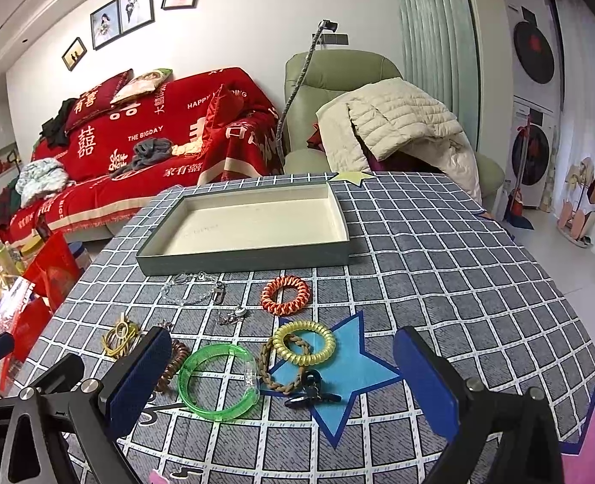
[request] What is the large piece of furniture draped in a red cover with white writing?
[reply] A sofa
[request] Say the depth of the spot at [198, 108]. Report lengths in centimetres. Just the number.
[reply] 149.8
[request] Please report the distance between the lens and the empty tray at pixel [245, 257]. Report lengths in centimetres. Just the number.
[reply] 31.6
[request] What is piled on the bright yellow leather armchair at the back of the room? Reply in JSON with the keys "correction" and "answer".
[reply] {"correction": "The armchair is green, not bright yellow.", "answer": "a cream quilted jacket or blanket"}
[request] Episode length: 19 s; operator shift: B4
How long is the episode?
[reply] The episode is 19 s long.
[request] From the camera, how far is the spot at [228, 262] (centimetres)? Just the number.
[reply] 32.0
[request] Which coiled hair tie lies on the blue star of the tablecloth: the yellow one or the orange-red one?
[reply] The yellow one
